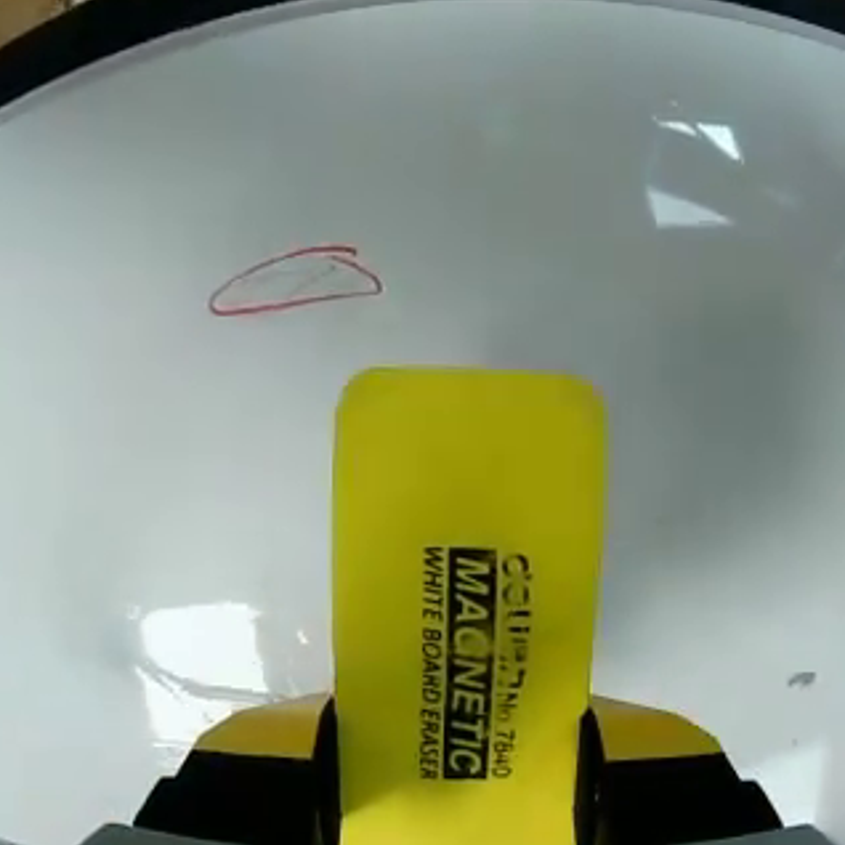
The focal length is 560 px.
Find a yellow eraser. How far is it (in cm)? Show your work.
Pixel: (463, 469)
Endpoints: (333, 632), (591, 632)
Size in pixels = 591 - 333 = 258 px
Physical size ~ 4.4 cm
Distance from the camera = focal length * physical size / size in pixels = 560 * 4.4 / 258 = 9.6 cm
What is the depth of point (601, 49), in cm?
19.3
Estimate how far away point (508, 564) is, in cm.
9.1
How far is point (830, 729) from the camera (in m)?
0.187
